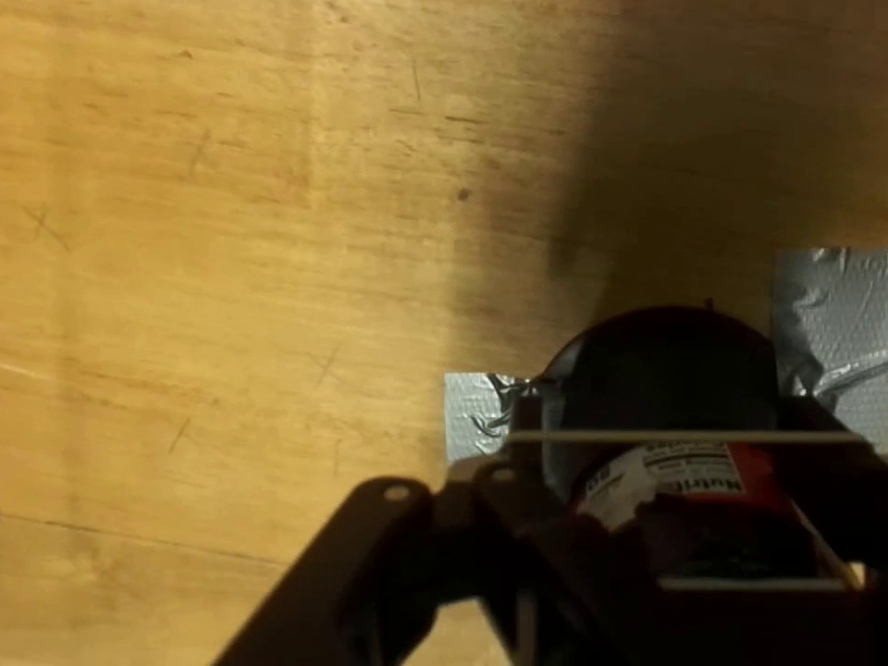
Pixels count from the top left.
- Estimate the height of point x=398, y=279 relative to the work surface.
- Its height is 0 mm.
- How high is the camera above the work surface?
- It's 234 mm up.
